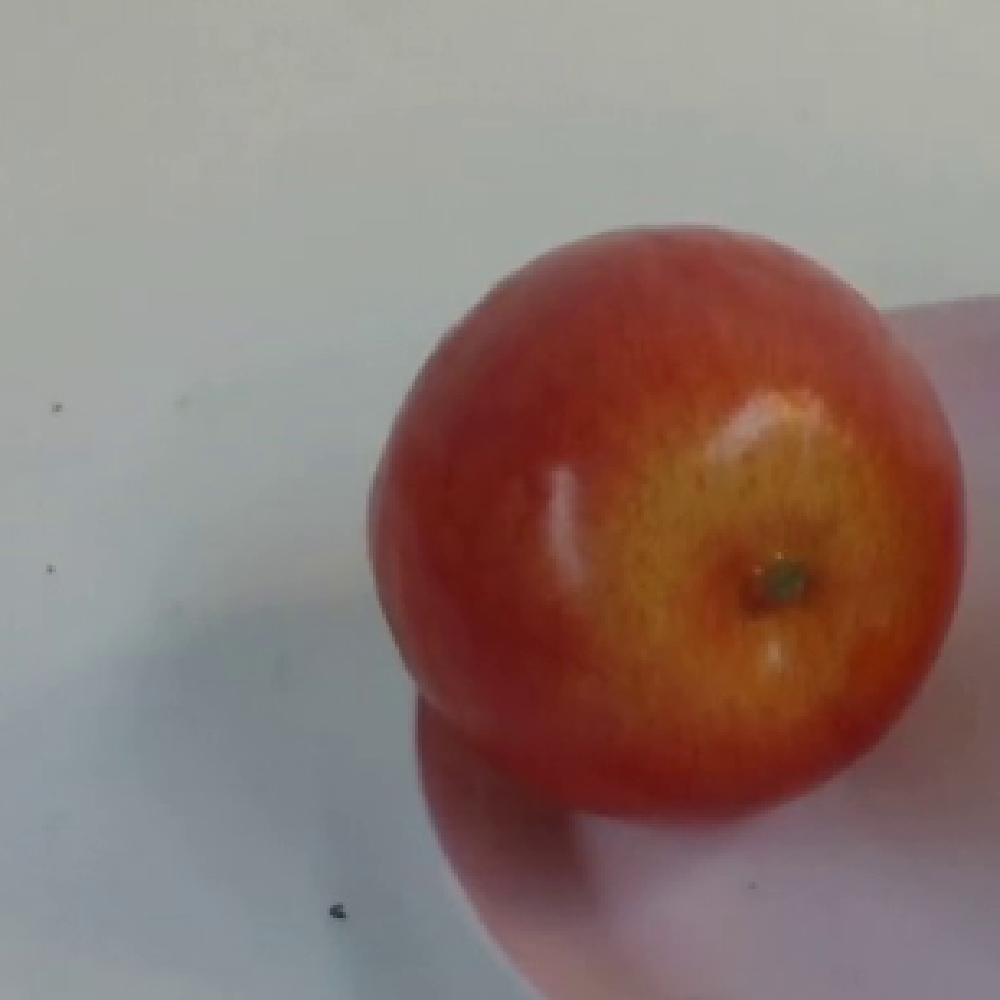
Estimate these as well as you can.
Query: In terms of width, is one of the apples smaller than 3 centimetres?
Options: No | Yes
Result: No
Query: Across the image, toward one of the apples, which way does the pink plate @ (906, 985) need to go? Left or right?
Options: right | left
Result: left
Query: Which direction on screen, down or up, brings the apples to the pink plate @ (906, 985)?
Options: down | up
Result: down
